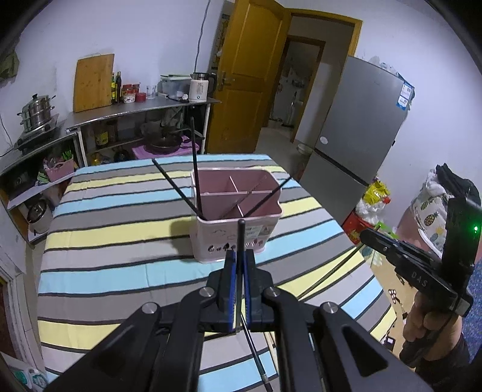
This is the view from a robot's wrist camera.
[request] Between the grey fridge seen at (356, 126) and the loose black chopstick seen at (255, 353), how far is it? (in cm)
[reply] My estimate is 125.8 centimetres.
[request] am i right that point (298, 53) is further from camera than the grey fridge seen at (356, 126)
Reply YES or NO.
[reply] YES
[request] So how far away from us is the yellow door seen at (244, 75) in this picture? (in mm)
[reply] 1435 millimetres.
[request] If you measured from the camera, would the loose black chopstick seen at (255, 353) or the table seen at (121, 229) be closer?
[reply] The loose black chopstick.
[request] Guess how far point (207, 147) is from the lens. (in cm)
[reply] Its depth is about 172.4 centimetres.
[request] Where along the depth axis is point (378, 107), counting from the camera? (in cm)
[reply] Maybe 76.5 centimetres.
